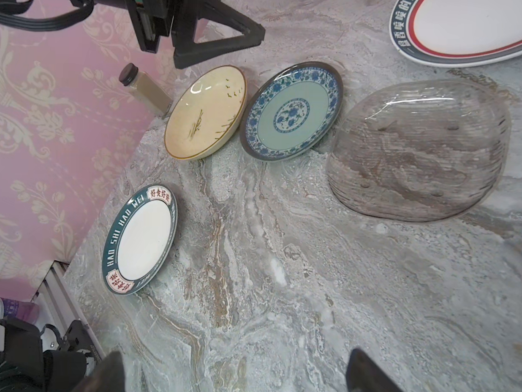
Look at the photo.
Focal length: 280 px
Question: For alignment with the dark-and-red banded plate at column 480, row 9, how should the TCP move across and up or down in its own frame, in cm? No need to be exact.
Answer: Right: 27 cm, then up: 12 cm.

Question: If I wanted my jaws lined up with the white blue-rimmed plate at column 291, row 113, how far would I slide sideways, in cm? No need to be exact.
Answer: Right: 9 cm.

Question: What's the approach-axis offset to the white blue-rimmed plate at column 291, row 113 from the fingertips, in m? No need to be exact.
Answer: 0.35 m.

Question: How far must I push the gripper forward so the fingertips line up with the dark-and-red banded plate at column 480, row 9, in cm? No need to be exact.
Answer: 30 cm.

